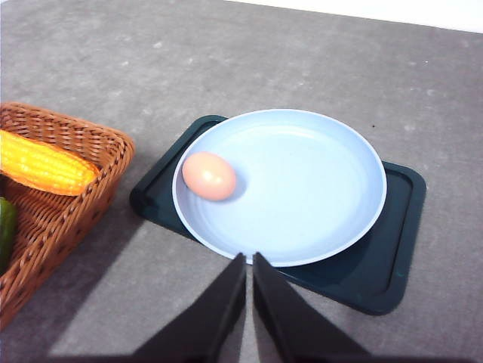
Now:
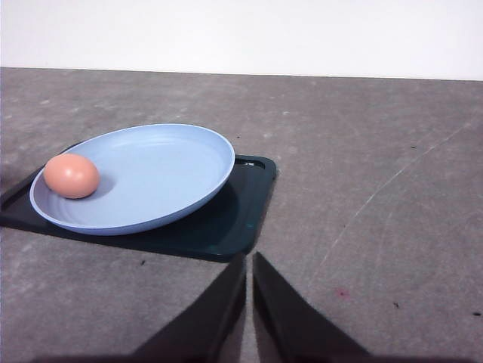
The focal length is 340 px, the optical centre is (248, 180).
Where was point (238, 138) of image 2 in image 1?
[373, 127]
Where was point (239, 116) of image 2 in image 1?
[373, 91]
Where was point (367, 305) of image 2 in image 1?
out of view
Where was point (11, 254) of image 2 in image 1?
[158, 257]
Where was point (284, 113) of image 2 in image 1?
[429, 92]
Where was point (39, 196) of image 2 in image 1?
[181, 197]
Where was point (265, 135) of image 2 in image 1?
[406, 128]
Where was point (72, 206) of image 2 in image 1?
[208, 206]
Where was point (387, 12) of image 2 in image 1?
out of view
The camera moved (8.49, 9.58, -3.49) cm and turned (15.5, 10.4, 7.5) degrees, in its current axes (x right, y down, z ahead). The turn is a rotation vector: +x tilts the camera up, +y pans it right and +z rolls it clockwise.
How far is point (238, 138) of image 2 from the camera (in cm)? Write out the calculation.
Same point in image 1: (373, 127)
Lens distortion: small
Corrected for the turn = (373, 127) rotated by (-15.5, -10.4, -7.5) degrees = (304, 209)
Parallax in y = 209 - 138 = 71 px
Pixels from centre = 209 - 180 = 29 px
Depth = (focal length * move down - pixels from centre * move ahead) / parallax = (340 * 9.58 - 29 * (-3.49)) / 71 = (3257.2 - (-101.21)) / 71 = 3358.41 / 71 = 47.3 cm
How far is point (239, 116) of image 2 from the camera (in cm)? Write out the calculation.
Same point in image 1: (373, 91)
Lens distortion: small
Corrected for the turn = (373, 91) rotated by (-15.5, -10.4, -7.5) degrees = (298, 176)
Parallax in y = 176 - 116 = 60 px
Pixels from centre = 176 - 180 = -4 px
Depth = (focal length * move down - pixels from centre * move ahead) / parallax = (340 * 9.58 - (-4) * (-3.49)) / 60 = (3257.2 - 13.96) / 60 = 3243.24 / 60 = 54.1 cm
